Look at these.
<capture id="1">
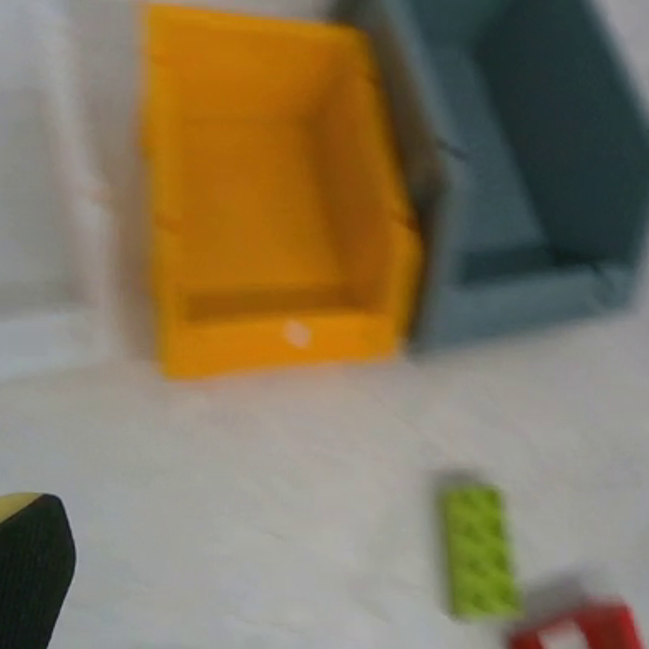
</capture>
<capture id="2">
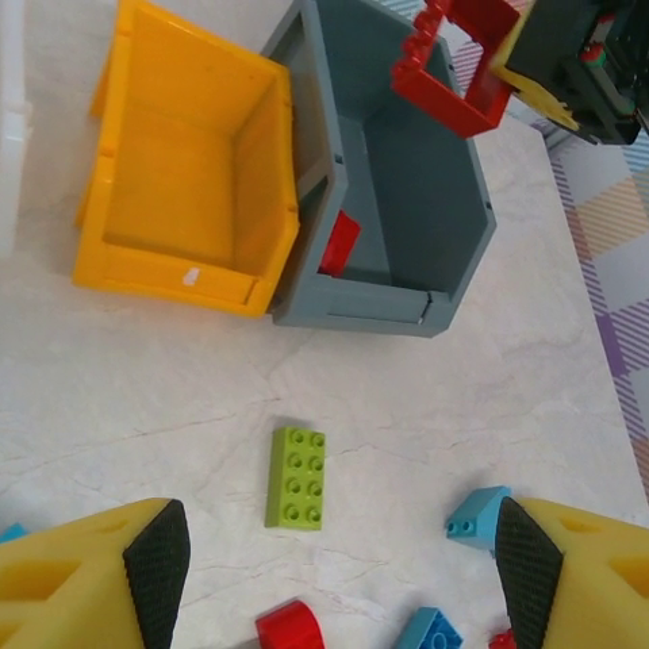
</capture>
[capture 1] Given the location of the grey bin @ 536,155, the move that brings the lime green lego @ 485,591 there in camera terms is 5.5cm right, 24.3cm up and 12.9cm forward.
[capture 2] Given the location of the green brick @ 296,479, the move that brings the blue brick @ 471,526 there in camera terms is 12.8cm left, 5.5cm up and 6.3cm back.
